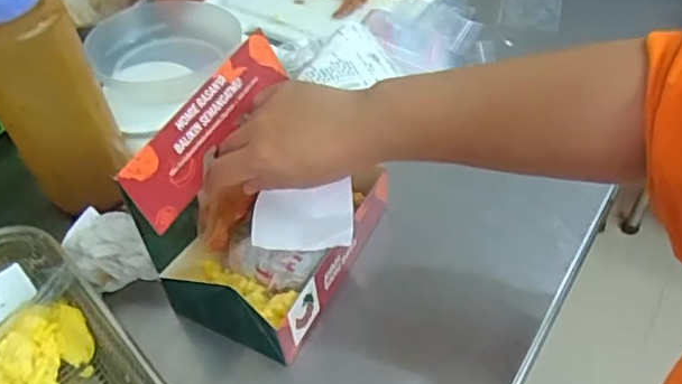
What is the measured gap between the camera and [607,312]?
1.403 metres

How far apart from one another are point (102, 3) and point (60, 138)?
1.053 feet

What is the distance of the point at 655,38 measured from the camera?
36.3cm

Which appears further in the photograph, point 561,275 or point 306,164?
point 561,275

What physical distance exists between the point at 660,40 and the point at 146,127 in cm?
45.3

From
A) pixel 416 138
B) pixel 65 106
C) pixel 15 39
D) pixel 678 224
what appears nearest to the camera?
pixel 678 224

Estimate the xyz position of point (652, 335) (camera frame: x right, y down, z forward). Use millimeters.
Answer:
(688, 317, 1389)

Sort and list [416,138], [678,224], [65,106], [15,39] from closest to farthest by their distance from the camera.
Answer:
[678,224] → [416,138] → [15,39] → [65,106]

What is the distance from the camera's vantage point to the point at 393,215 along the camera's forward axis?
0.566 m

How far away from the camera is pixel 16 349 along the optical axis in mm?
448

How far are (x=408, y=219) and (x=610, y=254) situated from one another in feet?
3.197

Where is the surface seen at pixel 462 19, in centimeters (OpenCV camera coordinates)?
(14.6, -20.7, 75.2)

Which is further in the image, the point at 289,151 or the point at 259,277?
the point at 259,277

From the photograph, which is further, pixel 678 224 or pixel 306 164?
pixel 306 164

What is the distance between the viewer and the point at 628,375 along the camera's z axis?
139.6 cm

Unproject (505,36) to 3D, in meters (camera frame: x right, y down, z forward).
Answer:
(0.191, -0.181, 0.729)

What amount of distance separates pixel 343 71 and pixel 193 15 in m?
0.308

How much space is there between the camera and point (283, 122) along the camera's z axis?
41.0 centimetres

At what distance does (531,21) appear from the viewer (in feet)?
2.442

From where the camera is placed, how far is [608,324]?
1404 mm

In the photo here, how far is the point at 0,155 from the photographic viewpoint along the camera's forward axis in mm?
634

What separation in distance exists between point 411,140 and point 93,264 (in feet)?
0.906
